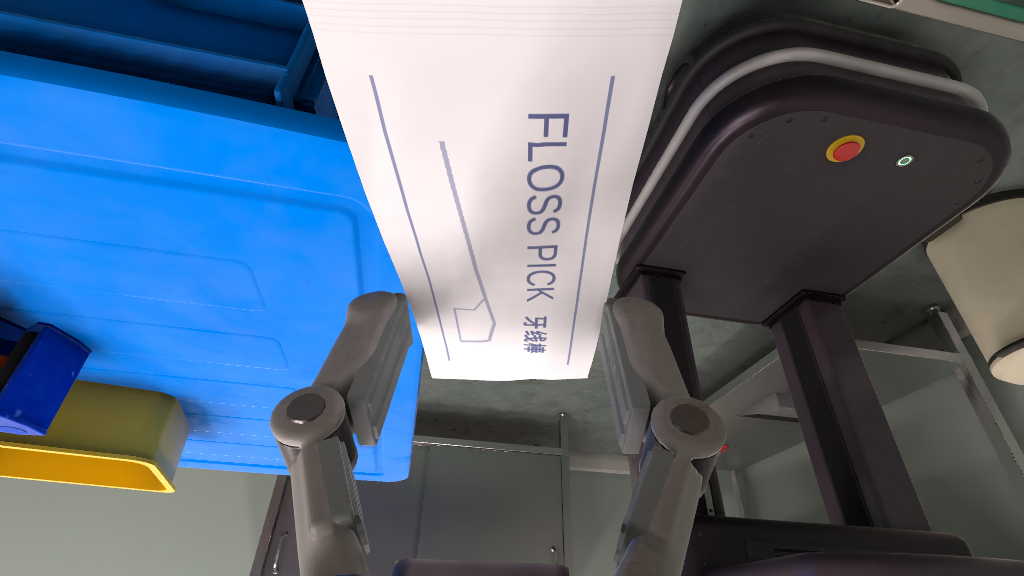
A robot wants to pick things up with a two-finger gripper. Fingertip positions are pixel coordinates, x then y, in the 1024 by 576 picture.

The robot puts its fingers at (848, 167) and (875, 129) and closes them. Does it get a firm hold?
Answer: No

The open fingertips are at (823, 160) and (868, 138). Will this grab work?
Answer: Yes

